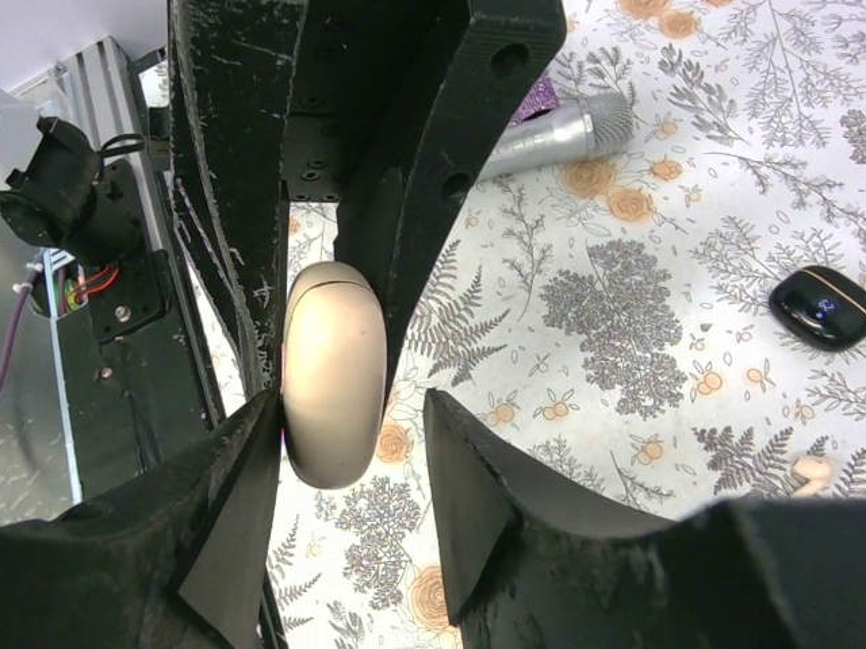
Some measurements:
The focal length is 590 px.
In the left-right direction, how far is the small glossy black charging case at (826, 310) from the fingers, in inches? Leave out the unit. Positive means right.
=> 11.2
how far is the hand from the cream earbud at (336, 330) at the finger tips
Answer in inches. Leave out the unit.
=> 1.2
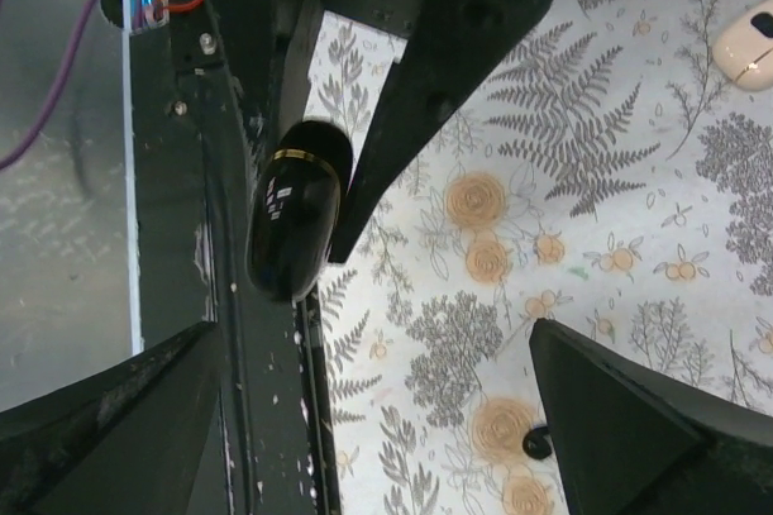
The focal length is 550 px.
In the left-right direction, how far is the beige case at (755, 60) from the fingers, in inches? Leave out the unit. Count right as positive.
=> 8.8
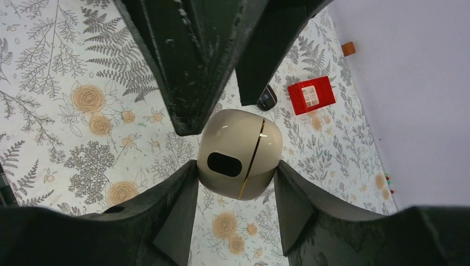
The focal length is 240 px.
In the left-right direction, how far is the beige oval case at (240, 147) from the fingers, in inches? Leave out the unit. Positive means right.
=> 0.1
